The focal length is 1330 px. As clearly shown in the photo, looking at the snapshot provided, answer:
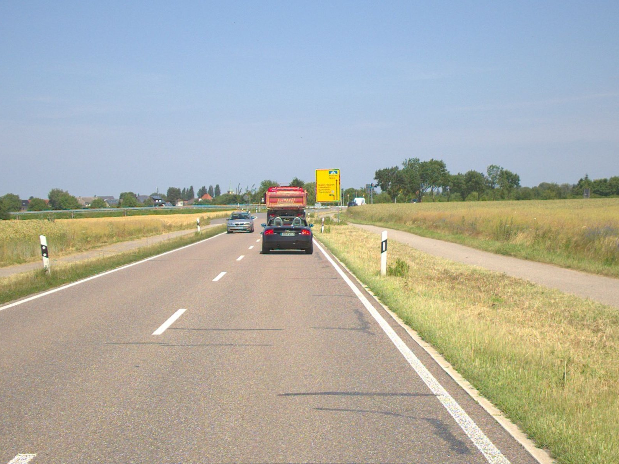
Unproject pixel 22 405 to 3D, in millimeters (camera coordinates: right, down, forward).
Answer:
(-2247, 1346, 10379)

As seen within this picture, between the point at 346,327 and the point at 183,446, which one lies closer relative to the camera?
the point at 183,446

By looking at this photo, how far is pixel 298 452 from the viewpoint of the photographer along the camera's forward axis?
833cm

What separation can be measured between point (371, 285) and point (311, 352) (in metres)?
12.3

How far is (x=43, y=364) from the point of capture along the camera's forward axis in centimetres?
1293

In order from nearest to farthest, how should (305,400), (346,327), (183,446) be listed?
1. (183,446)
2. (305,400)
3. (346,327)

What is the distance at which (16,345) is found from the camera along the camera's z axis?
1479 cm

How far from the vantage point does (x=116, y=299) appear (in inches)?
866

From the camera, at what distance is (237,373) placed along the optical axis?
12.3 metres

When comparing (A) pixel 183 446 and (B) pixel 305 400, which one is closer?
(A) pixel 183 446

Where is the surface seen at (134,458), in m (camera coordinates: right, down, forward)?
(-1.06, 1.37, 8.07)

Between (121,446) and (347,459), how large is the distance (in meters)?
1.48

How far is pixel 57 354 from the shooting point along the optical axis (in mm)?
13897

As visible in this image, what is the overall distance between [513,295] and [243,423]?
1557 centimetres

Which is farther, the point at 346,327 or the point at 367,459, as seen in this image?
the point at 346,327

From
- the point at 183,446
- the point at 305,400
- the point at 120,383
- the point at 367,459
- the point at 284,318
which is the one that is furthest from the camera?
the point at 284,318

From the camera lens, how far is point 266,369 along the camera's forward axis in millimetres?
12589

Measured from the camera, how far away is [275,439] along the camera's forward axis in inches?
347

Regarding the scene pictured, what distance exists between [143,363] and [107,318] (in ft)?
18.1

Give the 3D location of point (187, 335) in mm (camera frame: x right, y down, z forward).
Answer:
(-1469, 1238, 15933)

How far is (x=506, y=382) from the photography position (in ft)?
37.3

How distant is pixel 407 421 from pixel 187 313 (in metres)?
10.00

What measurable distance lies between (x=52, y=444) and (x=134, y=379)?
3.24 meters
